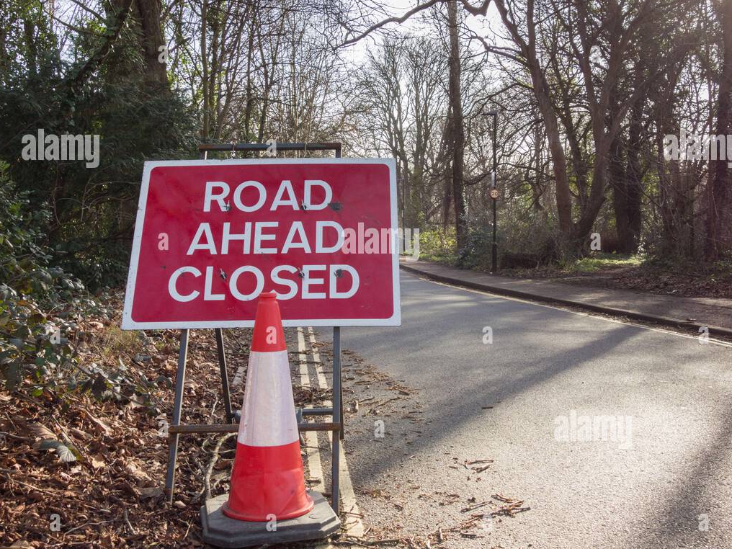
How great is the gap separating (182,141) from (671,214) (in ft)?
41.2

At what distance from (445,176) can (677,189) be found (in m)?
17.4

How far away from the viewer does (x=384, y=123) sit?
53.4 meters

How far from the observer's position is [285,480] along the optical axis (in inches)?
138

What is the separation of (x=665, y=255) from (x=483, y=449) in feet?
48.5

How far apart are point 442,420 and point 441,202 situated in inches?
1961

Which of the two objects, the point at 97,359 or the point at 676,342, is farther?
the point at 676,342

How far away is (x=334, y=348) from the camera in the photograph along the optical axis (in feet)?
13.8

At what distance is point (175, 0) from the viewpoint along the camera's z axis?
12.5 m

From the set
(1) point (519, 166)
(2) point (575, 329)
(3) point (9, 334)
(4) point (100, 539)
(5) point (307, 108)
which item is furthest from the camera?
(5) point (307, 108)

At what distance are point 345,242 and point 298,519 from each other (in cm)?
171

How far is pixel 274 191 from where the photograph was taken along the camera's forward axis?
4.45 meters

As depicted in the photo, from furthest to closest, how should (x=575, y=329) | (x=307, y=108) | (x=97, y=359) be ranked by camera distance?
1. (x=307, y=108)
2. (x=575, y=329)
3. (x=97, y=359)

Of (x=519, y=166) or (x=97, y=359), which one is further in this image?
(x=519, y=166)

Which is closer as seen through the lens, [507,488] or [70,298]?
[507,488]

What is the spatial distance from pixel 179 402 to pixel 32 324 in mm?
1008

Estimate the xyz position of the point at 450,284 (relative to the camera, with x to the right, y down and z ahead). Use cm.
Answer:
(286, 33, 2283)

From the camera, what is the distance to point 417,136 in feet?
174

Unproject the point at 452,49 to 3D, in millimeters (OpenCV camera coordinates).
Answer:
(3372, -8735, 26312)

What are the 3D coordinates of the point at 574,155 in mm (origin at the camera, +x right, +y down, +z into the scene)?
(8003, -4574, 25907)

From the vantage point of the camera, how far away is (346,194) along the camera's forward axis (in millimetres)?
4450

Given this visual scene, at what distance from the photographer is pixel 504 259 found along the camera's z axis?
24.6 m

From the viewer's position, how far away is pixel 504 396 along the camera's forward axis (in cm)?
660
